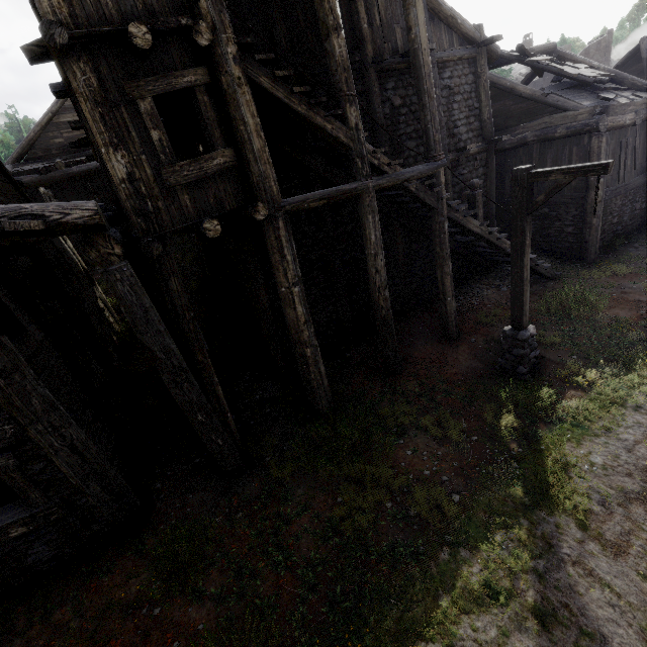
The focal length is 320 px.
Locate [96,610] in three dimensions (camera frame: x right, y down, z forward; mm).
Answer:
(-3467, 4378, 4941)

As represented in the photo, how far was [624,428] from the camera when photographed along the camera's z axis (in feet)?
19.7

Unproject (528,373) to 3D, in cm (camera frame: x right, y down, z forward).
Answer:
(497, 122, 786)

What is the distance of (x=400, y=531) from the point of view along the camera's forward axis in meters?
5.21

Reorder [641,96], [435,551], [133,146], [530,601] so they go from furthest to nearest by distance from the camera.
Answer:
[641,96] > [133,146] > [435,551] > [530,601]

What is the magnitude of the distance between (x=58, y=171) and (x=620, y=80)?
26.5 m

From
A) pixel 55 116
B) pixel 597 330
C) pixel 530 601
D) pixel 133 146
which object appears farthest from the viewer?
pixel 55 116

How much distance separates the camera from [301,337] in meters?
7.20

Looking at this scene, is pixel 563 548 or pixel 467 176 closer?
pixel 563 548

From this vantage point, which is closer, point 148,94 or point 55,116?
point 148,94

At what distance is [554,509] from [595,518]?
496mm

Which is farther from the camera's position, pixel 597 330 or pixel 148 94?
pixel 597 330

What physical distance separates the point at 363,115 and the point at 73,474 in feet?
35.1

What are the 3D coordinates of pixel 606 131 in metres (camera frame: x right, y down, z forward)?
(10.32, -7.00, 11.82)

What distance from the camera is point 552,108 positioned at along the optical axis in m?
12.5

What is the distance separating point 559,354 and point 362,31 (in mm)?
10006

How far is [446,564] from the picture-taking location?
4.62m

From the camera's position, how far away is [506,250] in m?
10.4

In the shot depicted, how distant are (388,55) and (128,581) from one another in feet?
44.2

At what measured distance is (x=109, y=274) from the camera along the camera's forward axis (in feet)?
16.4

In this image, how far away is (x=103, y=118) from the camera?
191 inches

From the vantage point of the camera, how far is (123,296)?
16.8 ft

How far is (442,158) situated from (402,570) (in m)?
8.61
